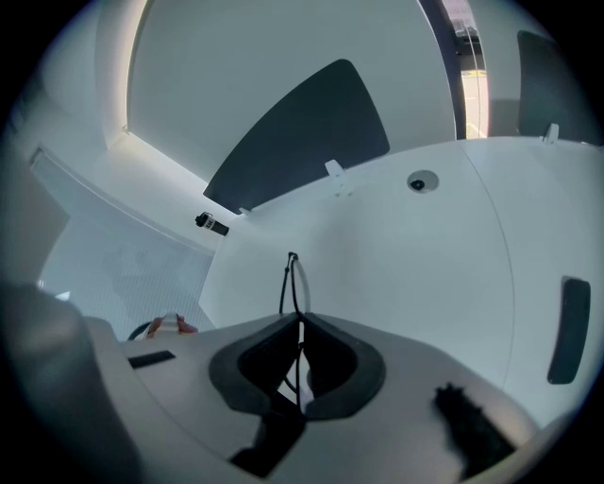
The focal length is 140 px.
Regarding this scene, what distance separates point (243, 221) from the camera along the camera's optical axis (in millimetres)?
764

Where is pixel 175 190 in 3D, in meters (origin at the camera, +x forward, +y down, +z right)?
(0.696, -0.319, -0.807)

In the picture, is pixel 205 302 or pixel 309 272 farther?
pixel 205 302

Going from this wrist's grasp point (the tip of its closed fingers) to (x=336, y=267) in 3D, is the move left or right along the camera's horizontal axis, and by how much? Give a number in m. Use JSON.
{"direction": "right", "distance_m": 0.076}

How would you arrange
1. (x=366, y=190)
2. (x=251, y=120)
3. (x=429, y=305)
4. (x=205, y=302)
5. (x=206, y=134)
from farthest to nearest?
1. (x=205, y=302)
2. (x=206, y=134)
3. (x=251, y=120)
4. (x=366, y=190)
5. (x=429, y=305)

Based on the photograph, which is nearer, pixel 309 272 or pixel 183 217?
pixel 309 272

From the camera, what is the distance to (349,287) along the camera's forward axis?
0.833 ft

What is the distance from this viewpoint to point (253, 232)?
24.31 inches

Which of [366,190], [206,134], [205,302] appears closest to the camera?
[366,190]

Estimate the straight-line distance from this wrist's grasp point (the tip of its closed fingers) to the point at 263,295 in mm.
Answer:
329

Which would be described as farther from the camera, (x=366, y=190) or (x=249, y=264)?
(x=249, y=264)

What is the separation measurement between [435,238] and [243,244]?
663 millimetres

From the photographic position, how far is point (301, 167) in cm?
41.5

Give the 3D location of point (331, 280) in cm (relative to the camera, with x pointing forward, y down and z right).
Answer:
(28.4, 8.0, 5.9)

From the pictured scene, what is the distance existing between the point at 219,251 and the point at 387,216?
92.2 centimetres

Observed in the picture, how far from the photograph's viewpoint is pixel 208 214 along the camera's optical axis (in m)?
0.781

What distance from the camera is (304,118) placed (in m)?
0.268

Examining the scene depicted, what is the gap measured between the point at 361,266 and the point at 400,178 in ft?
0.706

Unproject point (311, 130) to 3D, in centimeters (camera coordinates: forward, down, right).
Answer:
(29.4, -26.4, 2.1)

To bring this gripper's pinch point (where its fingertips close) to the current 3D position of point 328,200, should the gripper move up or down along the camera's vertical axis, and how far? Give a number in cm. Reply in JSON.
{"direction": "up", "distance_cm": 16.4}

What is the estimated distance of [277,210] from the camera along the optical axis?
0.551 meters

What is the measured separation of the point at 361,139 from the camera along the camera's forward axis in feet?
0.932

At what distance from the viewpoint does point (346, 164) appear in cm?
36.3

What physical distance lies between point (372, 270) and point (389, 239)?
2.59 inches

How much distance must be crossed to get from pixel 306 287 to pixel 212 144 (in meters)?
0.705

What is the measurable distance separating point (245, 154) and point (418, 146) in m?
0.488

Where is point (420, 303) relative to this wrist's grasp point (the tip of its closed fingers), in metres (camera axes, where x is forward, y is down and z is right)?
(0.063, 0.041, 0.183)
